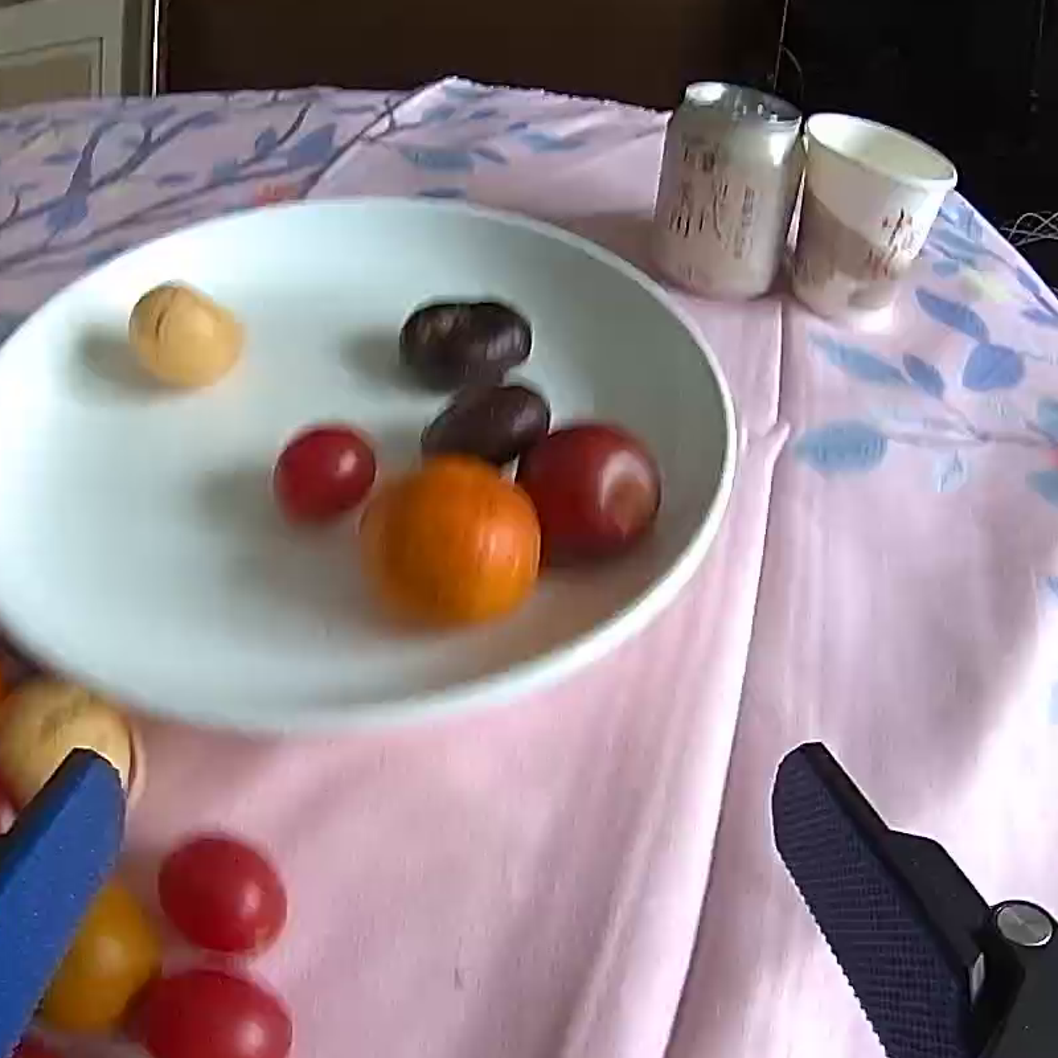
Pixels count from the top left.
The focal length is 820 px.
- If you covered the half of the photo that doesn't show the paper cup, which half would stay visible, right or left?
= right
- If the aim is to nudge the paper cup so it ends up further from the orange at pixel (454, 538), should the gripper contact the paper cup on its right or left side from the camera's perspective?
= left
- Suppose we store range-from-camera for the paper cup and the orange at pixel (454, 538). Which gets the minimum of the two ranges, the orange at pixel (454, 538) or the paper cup?
= the orange
